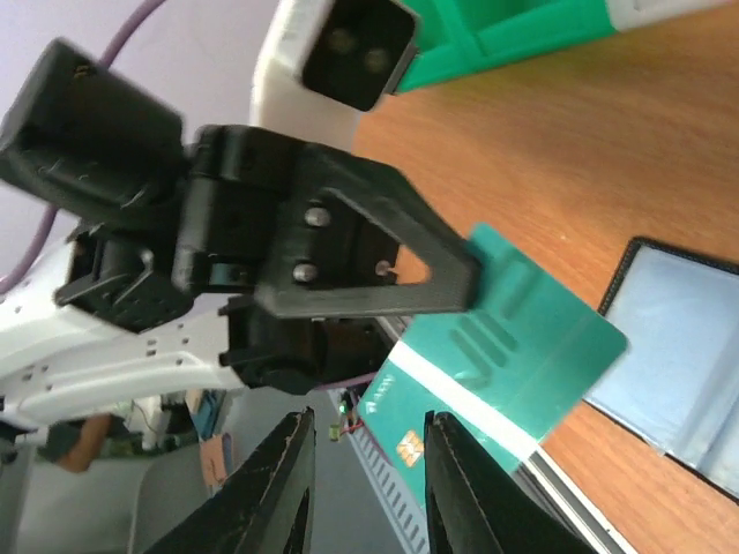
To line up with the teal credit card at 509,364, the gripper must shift right.
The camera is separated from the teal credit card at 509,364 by 12.5 cm.
